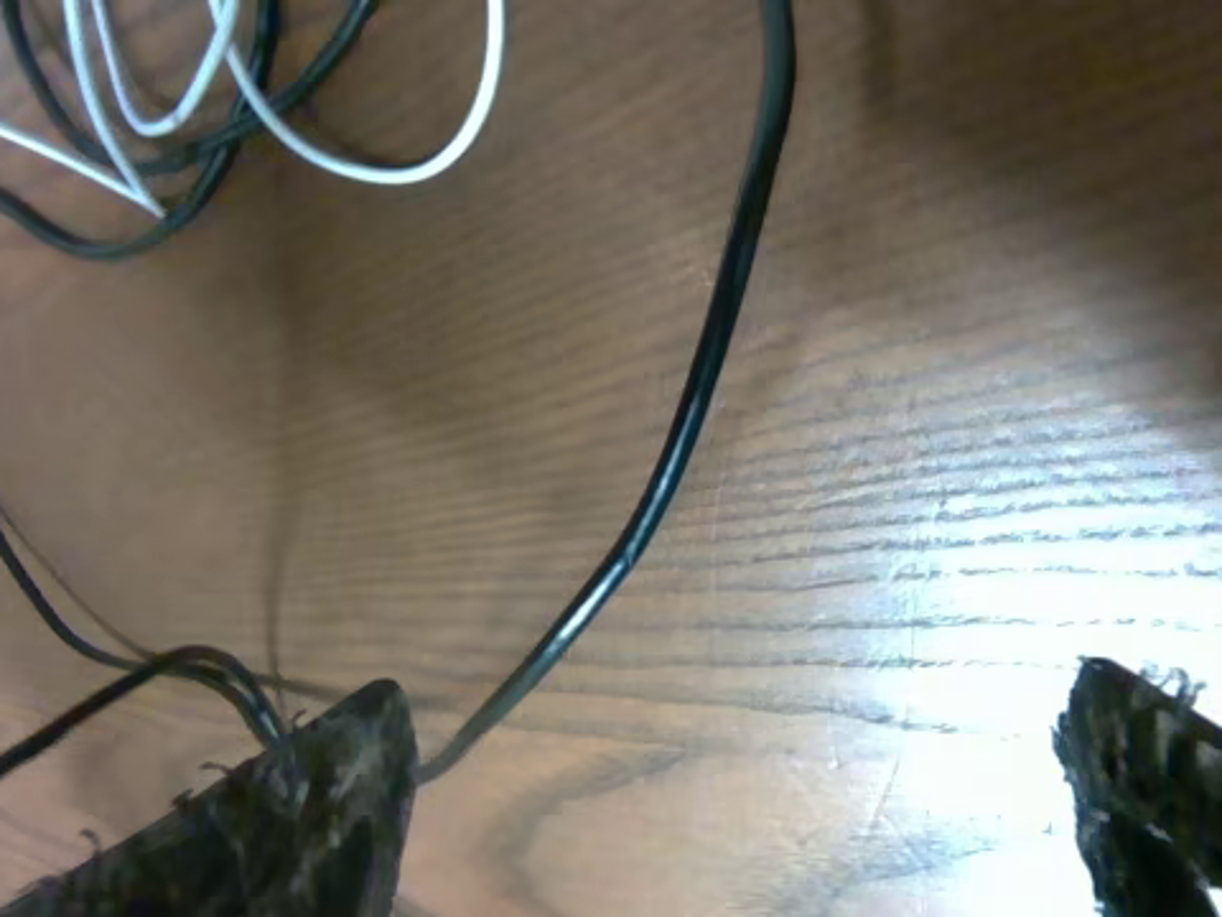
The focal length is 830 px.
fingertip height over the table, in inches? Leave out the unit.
2.7

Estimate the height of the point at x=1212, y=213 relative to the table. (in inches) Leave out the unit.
0.0

